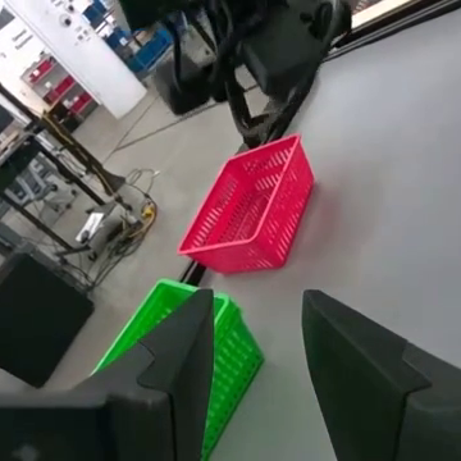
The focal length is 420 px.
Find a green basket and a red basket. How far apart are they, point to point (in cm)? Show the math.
Green basket: at (238, 356), depth ≈ 33.0 cm
Red basket: at (227, 219), depth ≈ 52.8 cm
Gap across the image ≈ 11.6 cm
Depth gap = 52.8 - 33.0 = 19.8 cm
Total distance = √(gap across the image² + depth gap²) = √(11.6² + 19.8²) = 22.9 cm
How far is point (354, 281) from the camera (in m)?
0.347
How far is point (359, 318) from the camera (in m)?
0.086
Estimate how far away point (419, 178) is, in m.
0.373
